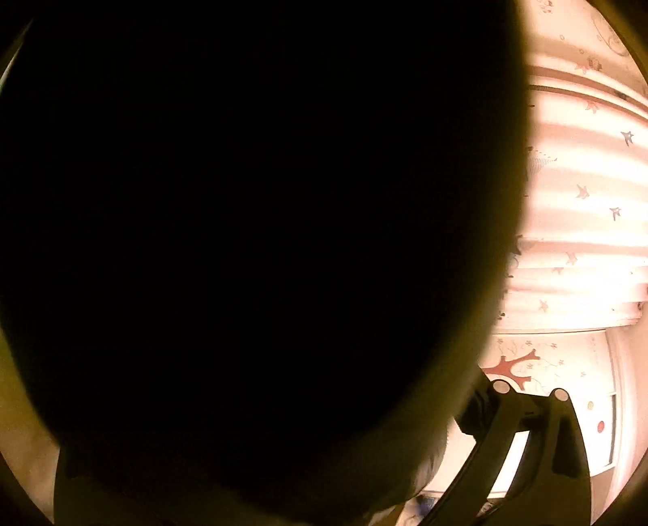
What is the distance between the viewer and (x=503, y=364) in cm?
142.4

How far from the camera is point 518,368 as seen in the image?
1.343m

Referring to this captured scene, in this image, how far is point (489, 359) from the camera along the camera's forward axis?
1.503 meters

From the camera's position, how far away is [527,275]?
106.5cm

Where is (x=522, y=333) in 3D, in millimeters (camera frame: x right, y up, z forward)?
(1554, -539, 1423)

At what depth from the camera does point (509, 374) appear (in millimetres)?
1355

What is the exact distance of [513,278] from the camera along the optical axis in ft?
3.728

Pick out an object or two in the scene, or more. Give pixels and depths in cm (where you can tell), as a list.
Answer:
- dark olive padded jacket [251,242]
- red branch motif [501,369]: 141.2 cm

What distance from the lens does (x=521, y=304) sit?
4.058 feet

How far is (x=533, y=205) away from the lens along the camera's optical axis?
31.54 inches
